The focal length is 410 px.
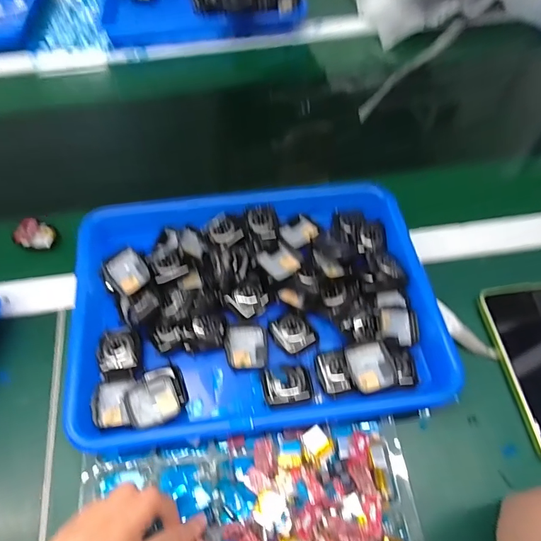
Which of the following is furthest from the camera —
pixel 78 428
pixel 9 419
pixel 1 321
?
pixel 1 321

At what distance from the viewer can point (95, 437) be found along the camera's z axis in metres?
0.306

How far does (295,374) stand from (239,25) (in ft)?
1.887

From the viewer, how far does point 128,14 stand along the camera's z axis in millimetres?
712

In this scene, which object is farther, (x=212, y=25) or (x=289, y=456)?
(x=212, y=25)

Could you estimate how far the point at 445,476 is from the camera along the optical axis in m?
0.317

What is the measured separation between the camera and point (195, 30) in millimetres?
677

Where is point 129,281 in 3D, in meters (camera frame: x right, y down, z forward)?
(-0.134, 0.013, 0.379)

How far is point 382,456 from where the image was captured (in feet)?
1.050

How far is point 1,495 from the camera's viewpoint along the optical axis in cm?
30.2

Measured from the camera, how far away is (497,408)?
349 mm

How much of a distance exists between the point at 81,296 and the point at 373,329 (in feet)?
0.874

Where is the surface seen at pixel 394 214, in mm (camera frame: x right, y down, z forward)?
(125, -54, 432)

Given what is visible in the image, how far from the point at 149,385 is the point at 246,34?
0.572 metres

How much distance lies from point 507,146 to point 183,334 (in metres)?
0.861

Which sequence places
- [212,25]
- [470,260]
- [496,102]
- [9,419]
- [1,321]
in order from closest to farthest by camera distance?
[9,419]
[1,321]
[470,260]
[212,25]
[496,102]

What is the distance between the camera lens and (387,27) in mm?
654

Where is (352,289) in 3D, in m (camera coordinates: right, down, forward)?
(0.075, 0.021, 0.380)

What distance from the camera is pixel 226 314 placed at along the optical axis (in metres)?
0.370

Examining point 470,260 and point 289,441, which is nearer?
point 289,441

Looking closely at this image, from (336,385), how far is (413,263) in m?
0.144

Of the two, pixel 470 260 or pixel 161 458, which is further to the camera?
pixel 470 260

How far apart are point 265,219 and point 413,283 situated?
157mm
